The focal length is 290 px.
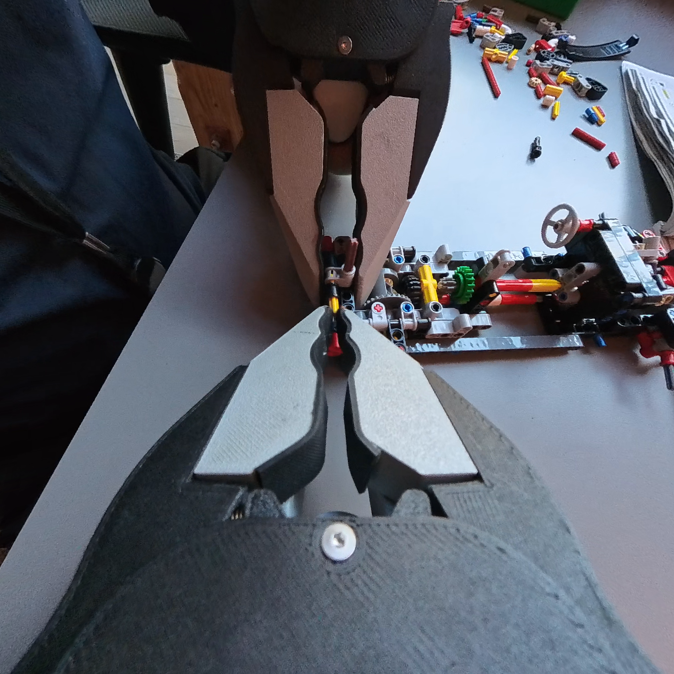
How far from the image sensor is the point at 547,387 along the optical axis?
0.177 metres

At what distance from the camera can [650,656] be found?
130 millimetres

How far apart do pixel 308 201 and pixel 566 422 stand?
0.188 meters

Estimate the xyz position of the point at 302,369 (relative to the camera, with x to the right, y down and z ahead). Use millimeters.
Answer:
(-11, 11, 95)

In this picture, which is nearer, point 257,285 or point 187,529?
point 187,529

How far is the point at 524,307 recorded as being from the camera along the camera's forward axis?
0.198 metres

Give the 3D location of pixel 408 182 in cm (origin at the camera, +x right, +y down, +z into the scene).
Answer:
(3.4, -7.3, 14.0)

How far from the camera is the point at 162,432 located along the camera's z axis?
0.151 metres

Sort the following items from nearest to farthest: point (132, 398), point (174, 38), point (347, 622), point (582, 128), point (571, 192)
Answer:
point (347, 622) < point (132, 398) < point (571, 192) < point (582, 128) < point (174, 38)

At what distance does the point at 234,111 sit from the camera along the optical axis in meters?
0.914

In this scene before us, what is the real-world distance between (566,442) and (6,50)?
0.347m

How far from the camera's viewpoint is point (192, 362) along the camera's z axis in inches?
6.56

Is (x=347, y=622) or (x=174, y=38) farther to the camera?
(x=174, y=38)

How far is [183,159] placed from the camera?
42.3 centimetres

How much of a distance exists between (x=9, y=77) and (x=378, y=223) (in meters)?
0.191

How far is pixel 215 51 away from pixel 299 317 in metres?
0.254

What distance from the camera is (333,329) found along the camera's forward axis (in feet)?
0.469

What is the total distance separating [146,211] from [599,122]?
0.419 metres

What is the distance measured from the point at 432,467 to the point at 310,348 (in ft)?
0.181

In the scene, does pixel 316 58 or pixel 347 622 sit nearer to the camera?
pixel 347 622

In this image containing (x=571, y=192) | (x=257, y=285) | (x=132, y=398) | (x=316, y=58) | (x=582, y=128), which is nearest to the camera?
(x=316, y=58)

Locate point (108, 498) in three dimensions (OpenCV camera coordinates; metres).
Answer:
(-0.108, 0.076, 0.138)

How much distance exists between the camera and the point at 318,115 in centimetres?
13.0
